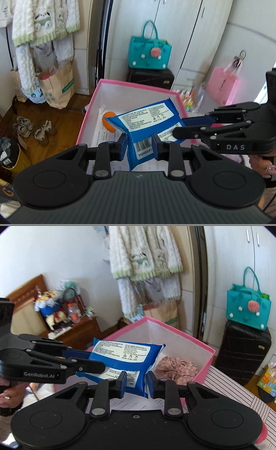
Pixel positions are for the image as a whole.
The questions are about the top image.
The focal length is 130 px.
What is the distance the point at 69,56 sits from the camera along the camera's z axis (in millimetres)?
948

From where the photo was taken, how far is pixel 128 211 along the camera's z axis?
35mm

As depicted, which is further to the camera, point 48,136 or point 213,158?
point 48,136

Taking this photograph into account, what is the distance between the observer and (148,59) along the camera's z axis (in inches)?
33.93

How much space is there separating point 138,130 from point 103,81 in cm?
18.6

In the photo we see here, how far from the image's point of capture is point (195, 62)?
111.4 centimetres

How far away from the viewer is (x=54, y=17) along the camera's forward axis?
515 millimetres

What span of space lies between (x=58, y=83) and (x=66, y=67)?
0.16 meters

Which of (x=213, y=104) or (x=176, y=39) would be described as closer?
(x=176, y=39)

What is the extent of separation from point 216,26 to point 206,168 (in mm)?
1285

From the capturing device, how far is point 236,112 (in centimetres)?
14.9

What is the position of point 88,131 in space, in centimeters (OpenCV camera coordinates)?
(-10.0, 5.0, 24.0)

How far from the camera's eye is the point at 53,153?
31.49 inches

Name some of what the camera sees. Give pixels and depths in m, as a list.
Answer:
- pink box (89, 110): 0.231 m
- blue wipes pack (146, 124): 0.172 m

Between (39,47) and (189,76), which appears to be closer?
(39,47)

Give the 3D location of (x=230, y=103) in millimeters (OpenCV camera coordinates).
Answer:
(737, -22, 850)

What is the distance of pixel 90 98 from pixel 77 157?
1.35 m

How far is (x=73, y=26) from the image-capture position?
0.71m
